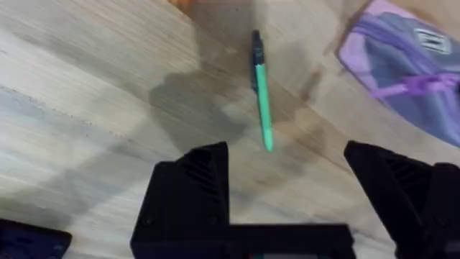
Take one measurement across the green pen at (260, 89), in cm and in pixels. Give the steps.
Physical size ≈ 14.1 cm
Endpoints: (254, 30), (267, 149)
Size in the image = √((267 − 254)² + (149 − 30)²) = 120 px
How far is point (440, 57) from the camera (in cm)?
24.3
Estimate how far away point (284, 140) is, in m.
0.337
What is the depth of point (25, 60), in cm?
21.9
